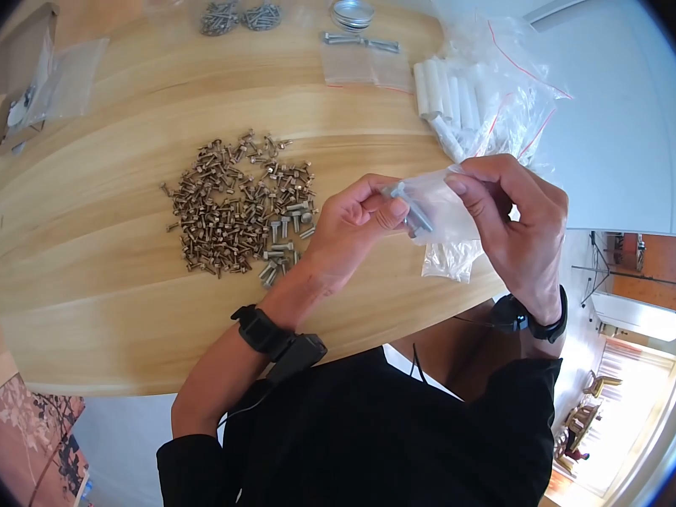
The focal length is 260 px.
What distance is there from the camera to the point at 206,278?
27.5 cm

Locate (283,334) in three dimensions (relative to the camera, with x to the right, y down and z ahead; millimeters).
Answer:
(-56, 84, 255)

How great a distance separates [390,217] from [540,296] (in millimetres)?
150

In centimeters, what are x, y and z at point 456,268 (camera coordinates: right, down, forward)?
(18.6, 2.3, 37.5)

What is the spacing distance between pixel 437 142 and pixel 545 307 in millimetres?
291

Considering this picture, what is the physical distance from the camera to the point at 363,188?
0.245 m

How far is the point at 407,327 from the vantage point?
1.231ft

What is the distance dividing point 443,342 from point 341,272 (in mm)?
695

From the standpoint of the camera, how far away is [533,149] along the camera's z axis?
1.094ft

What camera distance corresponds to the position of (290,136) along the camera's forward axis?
0.964 feet

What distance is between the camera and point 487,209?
0.151 m

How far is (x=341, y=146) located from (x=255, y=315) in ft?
0.760

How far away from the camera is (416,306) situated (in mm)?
373

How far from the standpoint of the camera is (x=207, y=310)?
0.279 meters

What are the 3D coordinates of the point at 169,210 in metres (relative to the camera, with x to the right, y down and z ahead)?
(-0.193, -0.050, 0.250)

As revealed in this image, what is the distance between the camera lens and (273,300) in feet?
0.818
